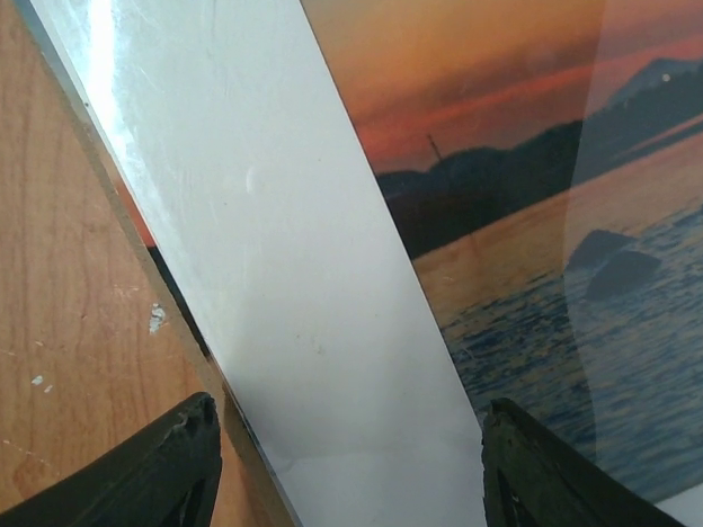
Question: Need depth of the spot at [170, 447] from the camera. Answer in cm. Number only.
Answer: 6.8

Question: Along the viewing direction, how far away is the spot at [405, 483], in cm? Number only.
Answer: 11.5

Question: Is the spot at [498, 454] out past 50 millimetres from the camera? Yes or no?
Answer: yes

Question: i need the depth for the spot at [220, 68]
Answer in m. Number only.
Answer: 0.096

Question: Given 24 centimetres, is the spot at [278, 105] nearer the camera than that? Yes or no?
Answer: yes

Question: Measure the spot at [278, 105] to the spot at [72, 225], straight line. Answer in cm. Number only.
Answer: 5.5

